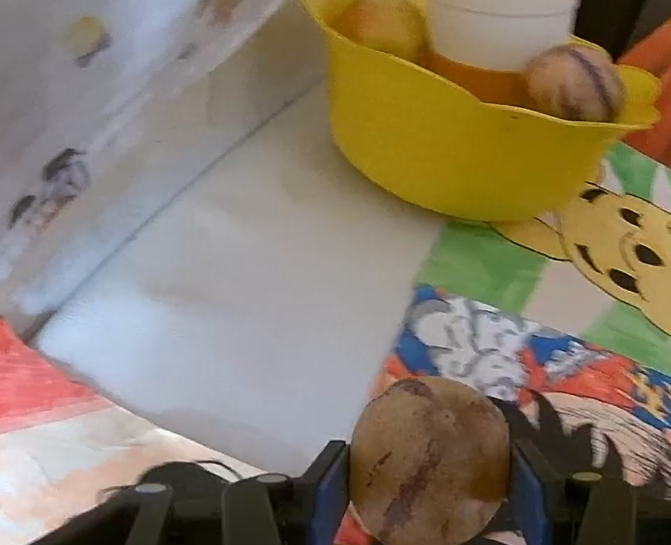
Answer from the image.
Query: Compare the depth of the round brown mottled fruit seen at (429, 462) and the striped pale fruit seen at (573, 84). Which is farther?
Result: striped pale fruit
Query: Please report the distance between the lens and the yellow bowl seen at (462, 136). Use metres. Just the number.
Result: 0.249
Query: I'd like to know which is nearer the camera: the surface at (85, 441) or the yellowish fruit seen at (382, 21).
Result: surface at (85, 441)
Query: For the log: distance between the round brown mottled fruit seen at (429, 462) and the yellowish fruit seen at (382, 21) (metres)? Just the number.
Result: 0.236
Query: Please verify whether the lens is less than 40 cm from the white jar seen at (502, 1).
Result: yes
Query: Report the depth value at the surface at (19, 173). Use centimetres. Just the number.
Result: 15.9
